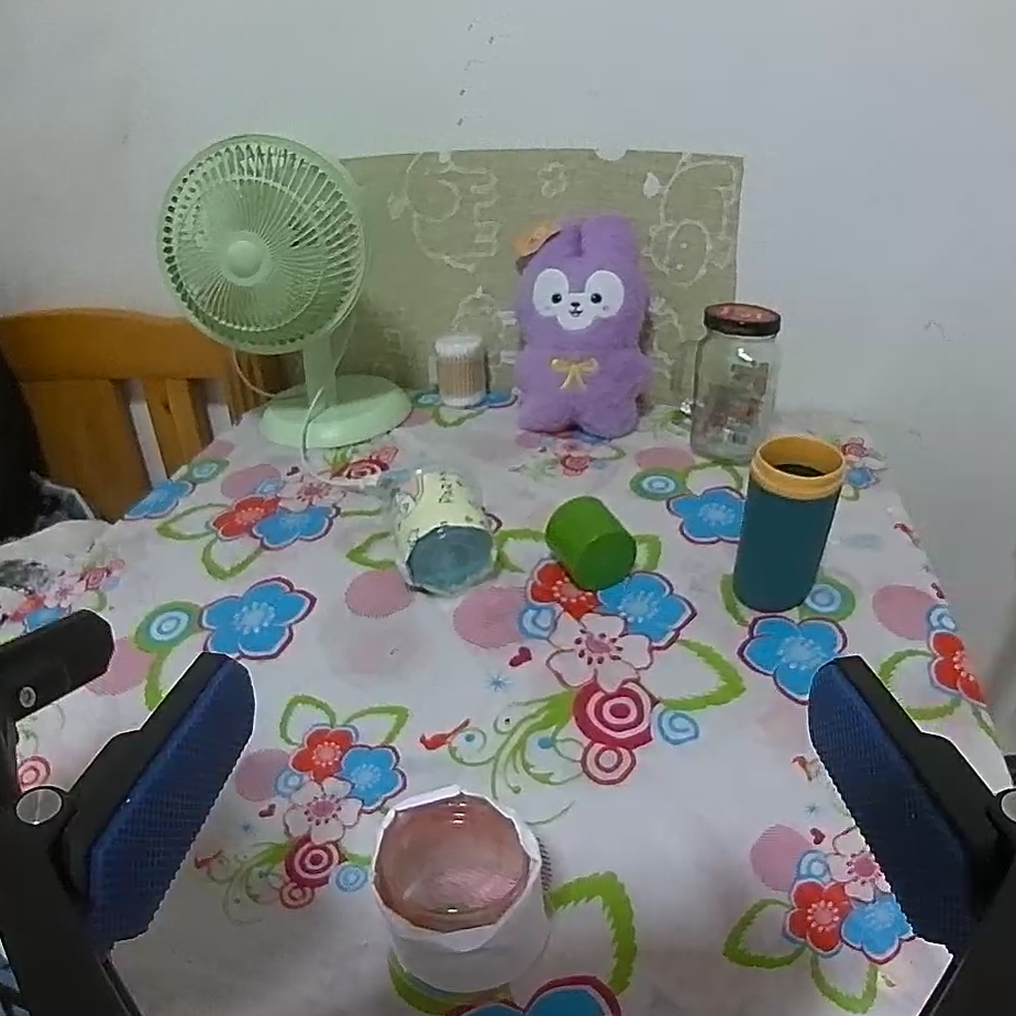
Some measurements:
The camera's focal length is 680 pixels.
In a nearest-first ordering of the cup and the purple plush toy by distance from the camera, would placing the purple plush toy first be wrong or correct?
wrong

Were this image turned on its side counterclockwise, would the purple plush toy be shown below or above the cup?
below

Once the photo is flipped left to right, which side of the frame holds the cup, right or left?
left

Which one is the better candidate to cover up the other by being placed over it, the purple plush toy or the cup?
the purple plush toy

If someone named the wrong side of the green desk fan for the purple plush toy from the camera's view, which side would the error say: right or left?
left

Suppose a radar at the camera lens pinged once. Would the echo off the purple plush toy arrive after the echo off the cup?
yes

